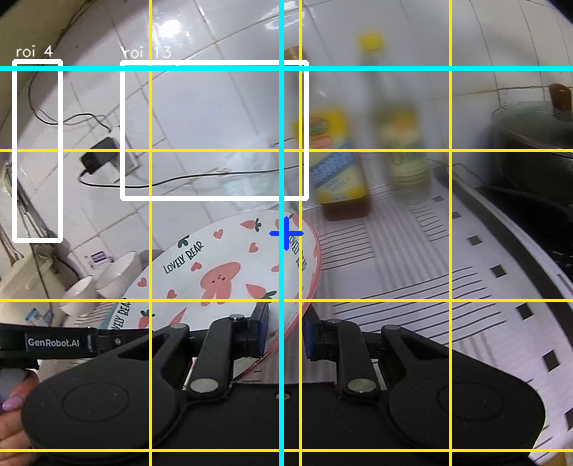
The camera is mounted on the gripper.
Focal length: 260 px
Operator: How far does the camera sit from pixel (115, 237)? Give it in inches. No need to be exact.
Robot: approx. 21 inches
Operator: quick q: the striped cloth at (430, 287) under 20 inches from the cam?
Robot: yes
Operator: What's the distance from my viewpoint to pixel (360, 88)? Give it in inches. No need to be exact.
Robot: approx. 14 inches
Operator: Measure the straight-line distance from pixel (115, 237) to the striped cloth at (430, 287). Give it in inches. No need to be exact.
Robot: approx. 24 inches
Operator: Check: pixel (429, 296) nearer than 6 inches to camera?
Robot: no
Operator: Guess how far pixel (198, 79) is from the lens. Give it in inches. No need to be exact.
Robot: approx. 14 inches
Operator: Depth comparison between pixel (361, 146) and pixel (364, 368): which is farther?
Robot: pixel (361, 146)
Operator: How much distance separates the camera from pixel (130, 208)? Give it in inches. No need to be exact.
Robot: approx. 19 inches
